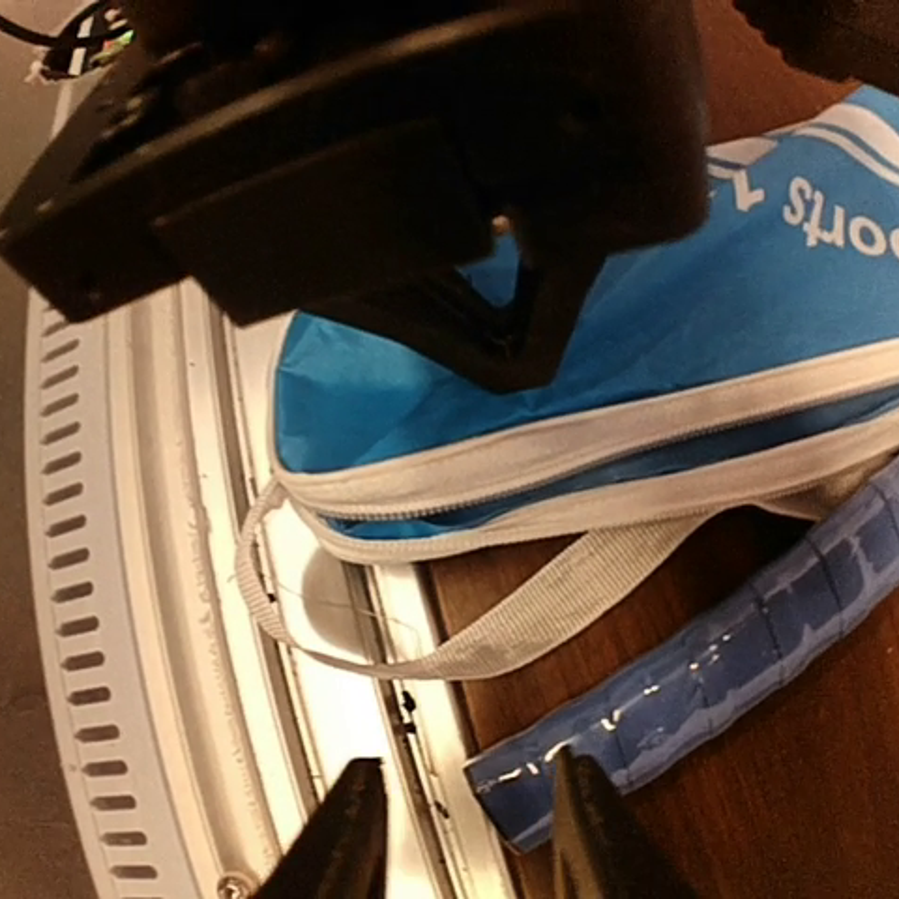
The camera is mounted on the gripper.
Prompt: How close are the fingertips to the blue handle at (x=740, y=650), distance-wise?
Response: roughly 7.2 cm

